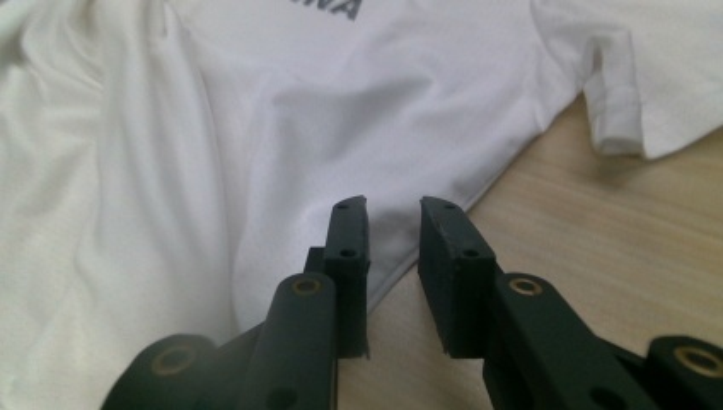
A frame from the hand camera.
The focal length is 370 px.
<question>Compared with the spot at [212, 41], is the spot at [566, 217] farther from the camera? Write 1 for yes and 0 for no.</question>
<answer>0</answer>
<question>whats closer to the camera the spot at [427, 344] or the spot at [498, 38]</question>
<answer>The spot at [427, 344]</answer>
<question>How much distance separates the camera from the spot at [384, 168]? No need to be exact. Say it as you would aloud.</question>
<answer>One hundred forty-one millimetres</answer>
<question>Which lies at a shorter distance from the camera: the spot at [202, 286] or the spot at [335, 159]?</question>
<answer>The spot at [202, 286]</answer>
